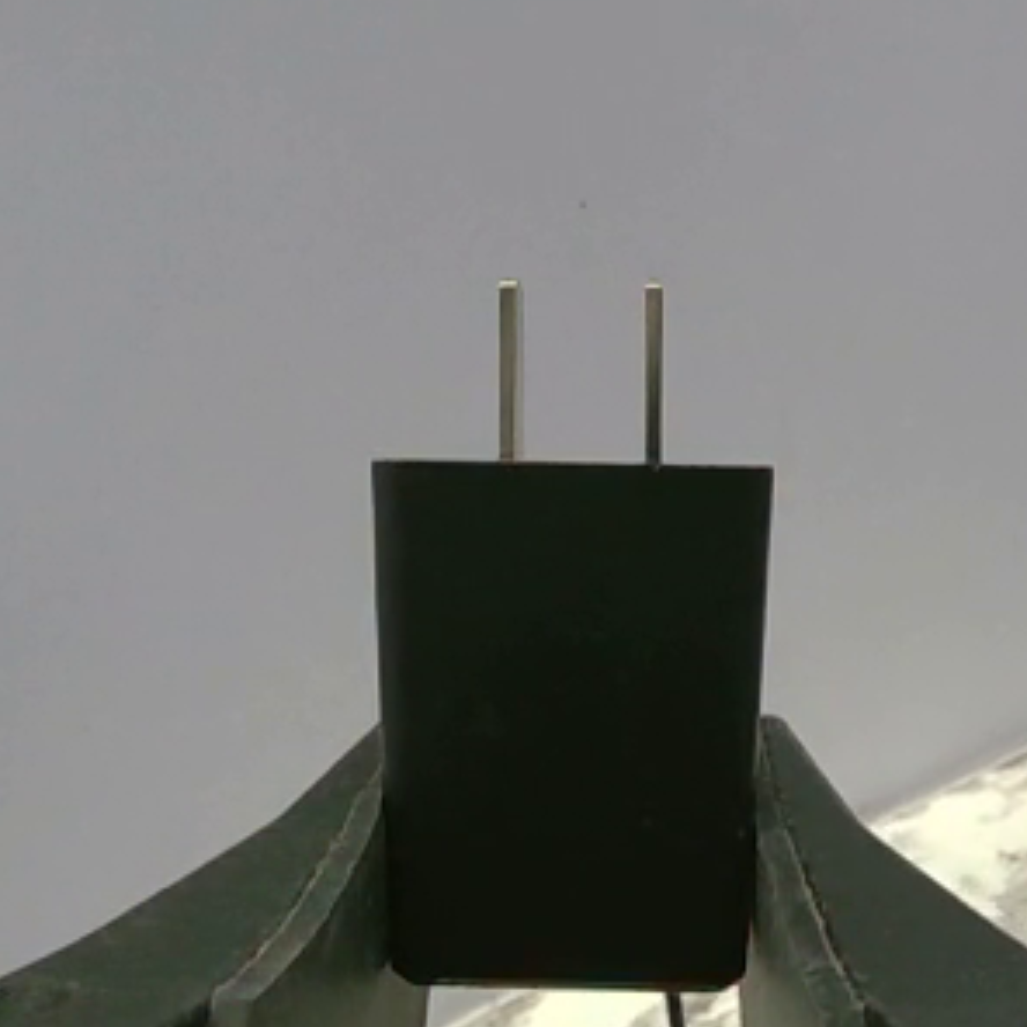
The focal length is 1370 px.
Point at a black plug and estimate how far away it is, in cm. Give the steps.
Location: (570, 605)
Endpoints: (378, 630), (760, 641)
Apparent span = sqrt((760 - 378)^2 + (641 - 630)^2) = 382 px
Actual span ≈ 3.1 cm
Distance from the camera = focal length * actual span / apparent span = 1370 * 3.1 / 382 = 11.1 cm
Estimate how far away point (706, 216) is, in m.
0.776
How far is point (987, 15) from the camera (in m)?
0.791
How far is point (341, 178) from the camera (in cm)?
69.2
